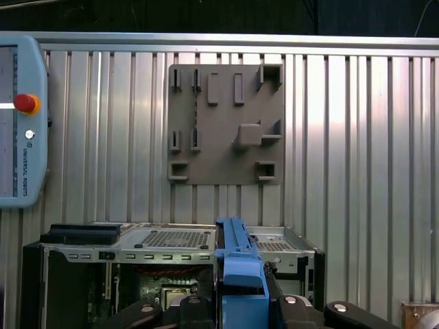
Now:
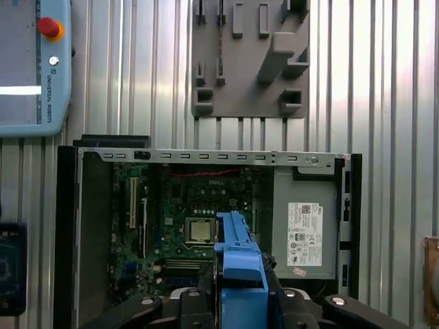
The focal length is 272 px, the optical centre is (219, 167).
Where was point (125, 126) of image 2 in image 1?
[103, 193]
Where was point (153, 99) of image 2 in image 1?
[130, 166]
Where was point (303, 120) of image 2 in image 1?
[279, 187]
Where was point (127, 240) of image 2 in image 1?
[104, 309]
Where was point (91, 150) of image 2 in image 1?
[57, 249]
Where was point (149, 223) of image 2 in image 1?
[122, 301]
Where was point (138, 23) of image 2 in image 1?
[115, 91]
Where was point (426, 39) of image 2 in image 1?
[400, 105]
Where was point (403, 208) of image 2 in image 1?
[380, 273]
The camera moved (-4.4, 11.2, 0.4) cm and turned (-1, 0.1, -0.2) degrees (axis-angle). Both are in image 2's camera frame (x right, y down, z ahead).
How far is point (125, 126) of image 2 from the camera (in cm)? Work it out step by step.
Same point in image 1: (103, 193)
Lens distortion: small
Without the rotation = (103, 193) rotated by (1, -0.1, 0.2) degrees = (103, 188)
Shift in y = 188 - 126 = 62 px
Pixels from centre = 188 - 167 = 21 px
Depth = (focal length * move down - pixels from centre * move ahead) / shift = (272 * 11.2 - 21 * 0.4) / 62 = (3046.4 - 8.4) / 62 = 3038 / 62 = 49.0 cm
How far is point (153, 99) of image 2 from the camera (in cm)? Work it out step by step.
Same point in image 1: (130, 166)
Lens distortion: small
Without the rotation = (130, 166) rotated by (1, -0.1, 0.2) degrees = (129, 161)
Shift in y = 161 - 99 = 62 px
Pixels from centre = 161 - 167 = -6 px
Depth = (focal length * move down - pixels from centre * move ahead) / shift = (272 * 11.2 - (-6) * 0.4) / 62 = (3046.4 - (-2.4)) / 62 = 3048.8 / 62 = 49.2 cm
